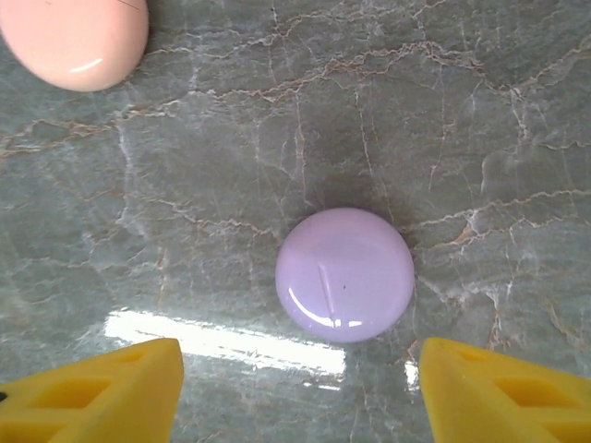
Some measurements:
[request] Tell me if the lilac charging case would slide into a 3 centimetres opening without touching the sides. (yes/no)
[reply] No.
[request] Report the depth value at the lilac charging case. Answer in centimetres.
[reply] Approx. 12.3 centimetres.
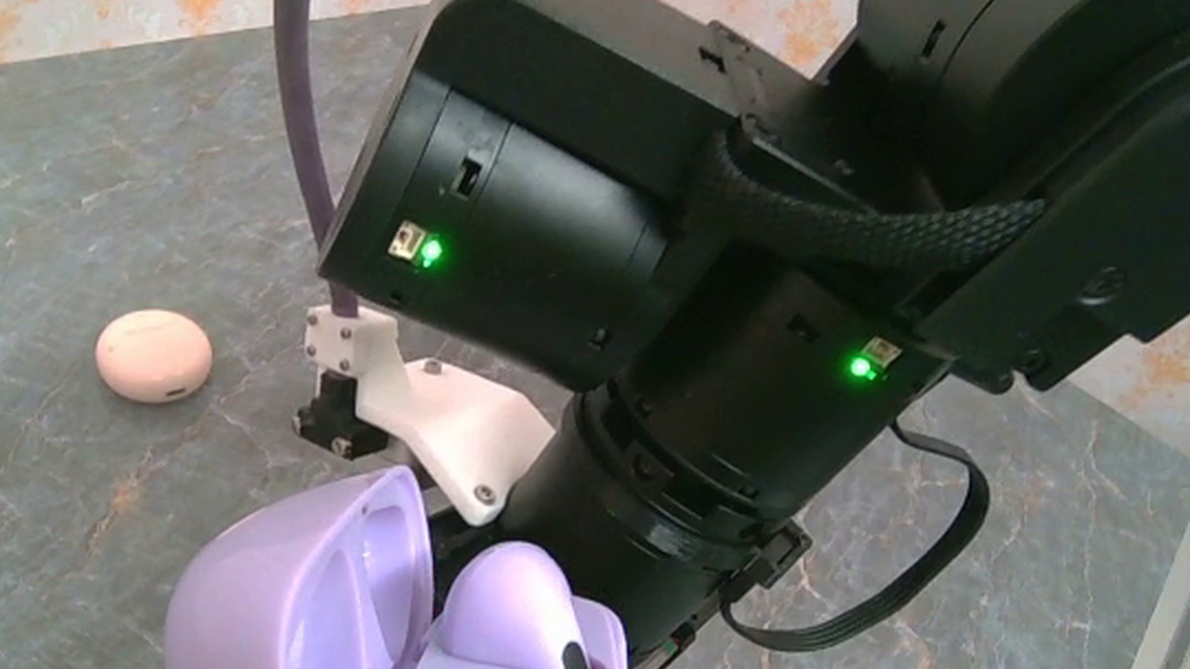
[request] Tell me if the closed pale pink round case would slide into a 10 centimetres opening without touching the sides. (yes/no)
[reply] Yes.
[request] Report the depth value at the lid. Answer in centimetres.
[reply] Approx. 6.1 centimetres.
